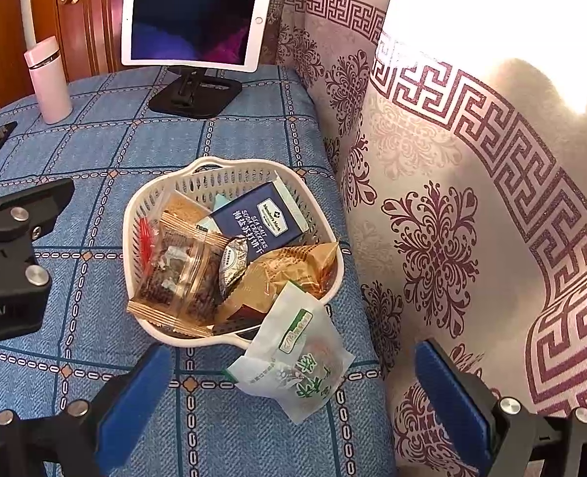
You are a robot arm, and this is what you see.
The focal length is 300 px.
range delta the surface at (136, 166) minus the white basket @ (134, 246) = 13.7 cm.
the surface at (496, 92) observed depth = 14.9 cm.
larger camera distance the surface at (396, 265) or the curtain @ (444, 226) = The surface at (396, 265).
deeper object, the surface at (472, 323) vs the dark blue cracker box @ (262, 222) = The dark blue cracker box @ (262, 222).
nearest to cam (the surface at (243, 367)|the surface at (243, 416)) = The surface at (243, 367).
